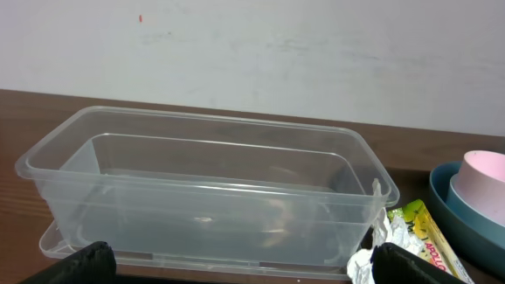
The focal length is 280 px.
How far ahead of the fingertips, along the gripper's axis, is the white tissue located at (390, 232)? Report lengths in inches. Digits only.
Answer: 5.6
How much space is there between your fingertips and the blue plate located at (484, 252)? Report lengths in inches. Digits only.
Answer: 12.6
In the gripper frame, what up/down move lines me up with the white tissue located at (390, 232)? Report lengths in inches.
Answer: 4.4 down
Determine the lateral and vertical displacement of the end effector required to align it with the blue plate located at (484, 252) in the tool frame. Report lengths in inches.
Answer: 9.7 right and 5.5 down
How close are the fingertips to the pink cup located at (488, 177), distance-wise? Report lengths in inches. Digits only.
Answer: 13.0
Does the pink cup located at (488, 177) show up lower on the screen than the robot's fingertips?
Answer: no
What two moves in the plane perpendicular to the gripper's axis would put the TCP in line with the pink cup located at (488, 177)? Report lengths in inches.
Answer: 10.2 right and 3.0 down
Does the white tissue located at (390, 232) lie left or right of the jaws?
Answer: right
